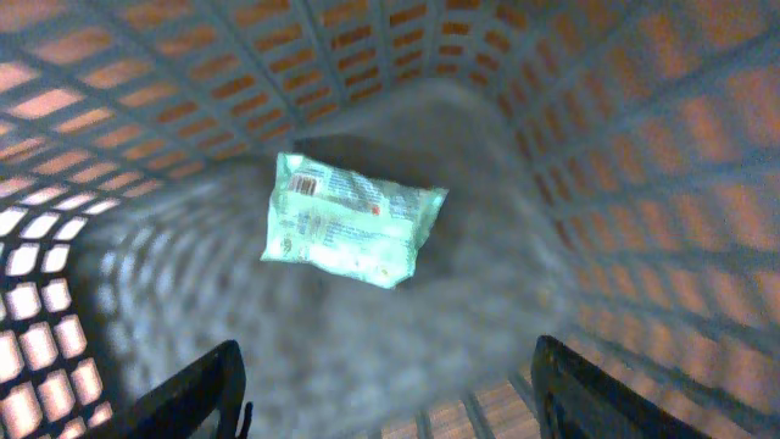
What's the approach-axis offset to the pale green printed pouch from the fingertips? Report lengths in cm. Reply in plain English.
Answer:
Something like 17.9 cm.
Does the barcode lie left or right of the jaws? Reply in plain English.
Answer:
Left, that's it.
Which way should the end effector shift to line up with the pale green printed pouch, left or right? Reply in plain English.
Answer:
left
What is the depth gap between the gripper fingertips and the barcode, along the approach direction only? Report lengths in cm. Reply in plain English.
Answer:
19.8 cm or so.
